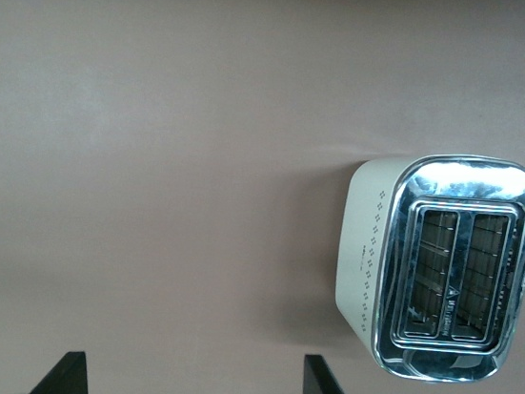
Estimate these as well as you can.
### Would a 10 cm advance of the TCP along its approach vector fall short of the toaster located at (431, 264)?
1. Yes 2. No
1. Yes

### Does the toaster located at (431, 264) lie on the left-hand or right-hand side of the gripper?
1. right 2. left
1. right

